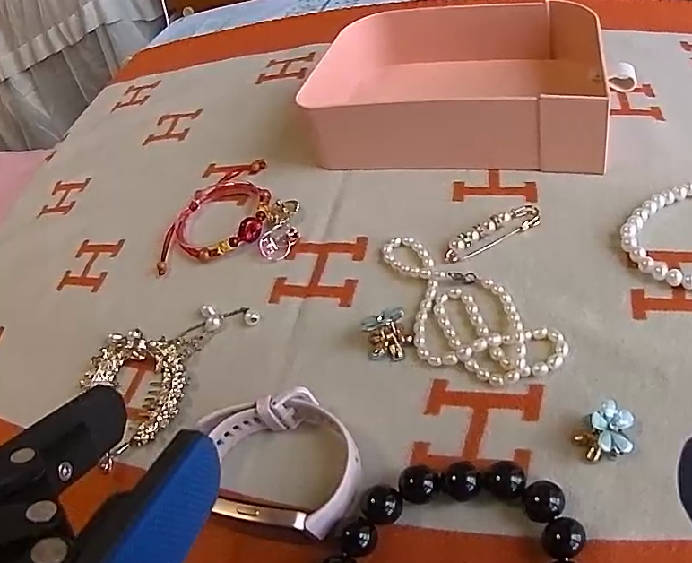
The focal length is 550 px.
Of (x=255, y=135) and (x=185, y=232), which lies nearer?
(x=185, y=232)

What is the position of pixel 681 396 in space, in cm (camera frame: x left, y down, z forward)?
(-13.1, 4.7, 18.4)

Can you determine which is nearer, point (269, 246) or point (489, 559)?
point (489, 559)

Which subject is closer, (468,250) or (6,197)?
(468,250)

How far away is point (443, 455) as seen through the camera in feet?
0.663

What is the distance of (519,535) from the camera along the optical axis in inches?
6.81

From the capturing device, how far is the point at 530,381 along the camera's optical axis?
211mm

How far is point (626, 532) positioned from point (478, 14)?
0.334 meters

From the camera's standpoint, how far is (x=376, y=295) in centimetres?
26.1

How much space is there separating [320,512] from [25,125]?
1.751 m

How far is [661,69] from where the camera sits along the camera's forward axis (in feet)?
1.055

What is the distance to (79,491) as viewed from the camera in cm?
23.7

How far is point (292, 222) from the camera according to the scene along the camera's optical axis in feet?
1.025

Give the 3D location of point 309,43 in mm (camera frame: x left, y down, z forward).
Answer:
(40, -216, 470)

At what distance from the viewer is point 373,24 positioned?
0.372m

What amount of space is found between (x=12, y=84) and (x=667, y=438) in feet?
5.856

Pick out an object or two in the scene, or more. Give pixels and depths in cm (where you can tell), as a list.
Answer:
- pearl necklace (474,320)
- pearl bracelet (690,241)
- pink smart band (287,457)
- red cord bracelet (232,223)
- gold rhinestone hair comb (146,374): 27.3 cm
- pink open box (456,97)

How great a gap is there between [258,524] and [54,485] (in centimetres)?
9.2
